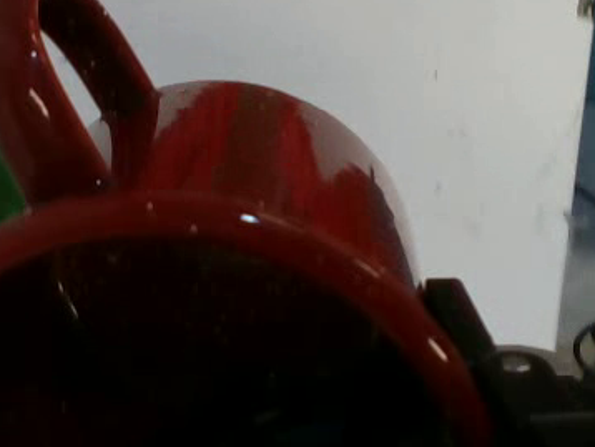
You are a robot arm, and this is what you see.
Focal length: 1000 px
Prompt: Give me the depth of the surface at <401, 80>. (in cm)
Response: About 53 centimetres from the camera.

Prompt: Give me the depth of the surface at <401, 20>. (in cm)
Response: About 55 centimetres from the camera.

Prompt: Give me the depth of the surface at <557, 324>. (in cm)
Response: About 49 centimetres from the camera.

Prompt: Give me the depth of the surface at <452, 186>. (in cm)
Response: About 51 centimetres from the camera.

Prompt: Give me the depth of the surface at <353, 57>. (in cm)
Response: About 54 centimetres from the camera.

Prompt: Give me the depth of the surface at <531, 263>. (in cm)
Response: About 50 centimetres from the camera.

